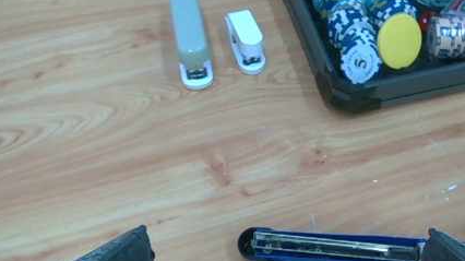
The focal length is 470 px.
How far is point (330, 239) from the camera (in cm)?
37.1
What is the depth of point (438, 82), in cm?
43.9
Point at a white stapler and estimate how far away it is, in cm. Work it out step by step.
Location: (246, 35)
Endpoints: (240, 11), (254, 73)
Apparent size = sqrt((254 - 240)^2 + (73 - 11)^2) = 64 px
Actual size ≈ 6.0 cm
Distance = focal length * actual size / apparent size = 470 * 6.0 / 64 = 44.1 cm
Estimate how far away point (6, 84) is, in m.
0.449
